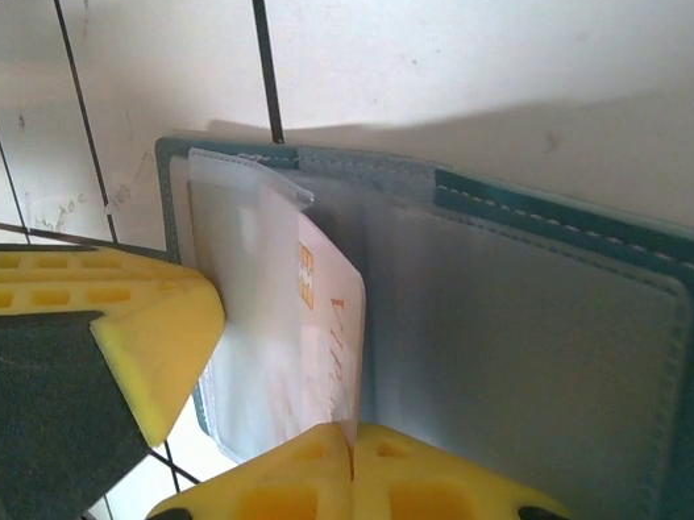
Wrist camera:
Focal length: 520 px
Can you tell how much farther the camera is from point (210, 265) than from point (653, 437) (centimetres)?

approximately 6.6 centimetres

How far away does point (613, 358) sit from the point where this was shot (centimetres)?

approximately 8.5 centimetres

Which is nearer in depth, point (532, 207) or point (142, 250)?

point (532, 207)

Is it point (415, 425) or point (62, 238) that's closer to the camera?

point (415, 425)

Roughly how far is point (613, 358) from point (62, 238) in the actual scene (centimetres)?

approximately 22.8 centimetres

